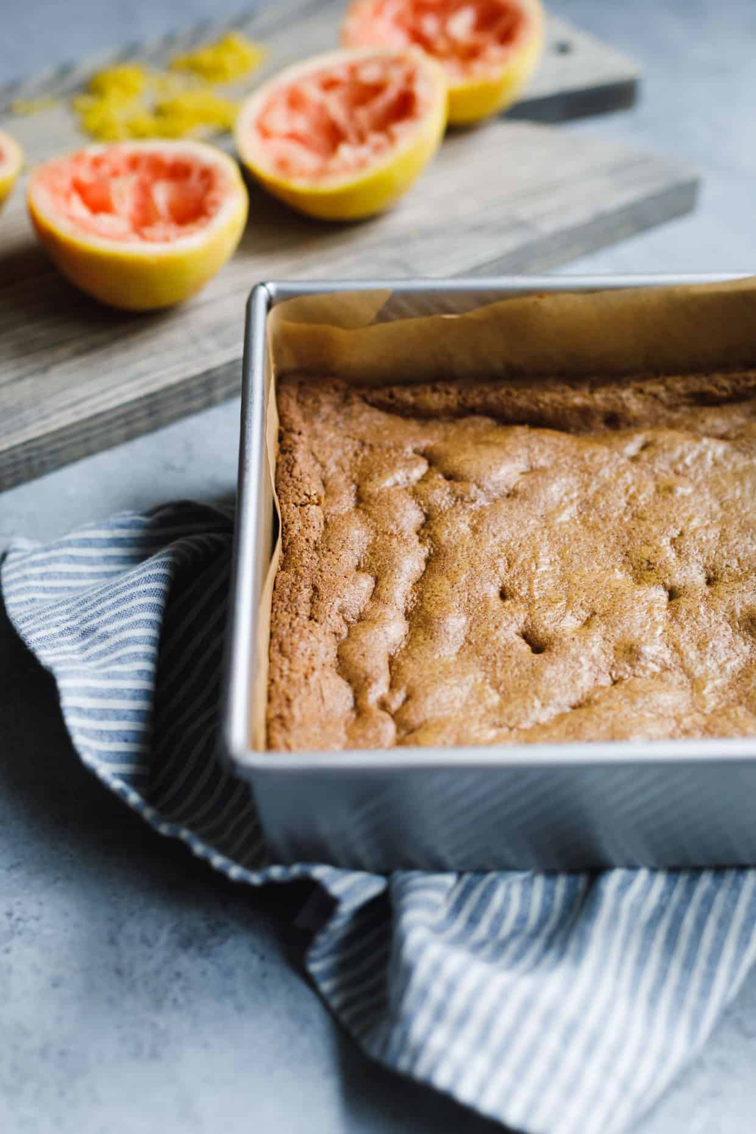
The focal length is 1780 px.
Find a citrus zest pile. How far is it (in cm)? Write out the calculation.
Location: (168, 93)
Edges: (80, 122), (258, 64)
Apparent span = √((258 − 80)² + (122 − 64)²) = 187 px
True span ≈ 10.0 cm
Distance from the camera = focal length × true span ÷ apparent span = 1780 × 10.0 ÷ 187 = 95.2 cm
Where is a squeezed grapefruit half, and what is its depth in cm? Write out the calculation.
Location: (138, 218)
Edges: (32, 220), (245, 216)
Apparent span = √((245 − 32)² + (220 − 216)²) = 213 px
True span ≈ 9.6 cm
Distance from the camera = focal length × true span ÷ apparent span = 1780 × 9.6 ÷ 213 = 80.2 cm
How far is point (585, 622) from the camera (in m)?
0.654
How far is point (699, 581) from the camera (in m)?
0.665
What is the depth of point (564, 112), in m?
0.979
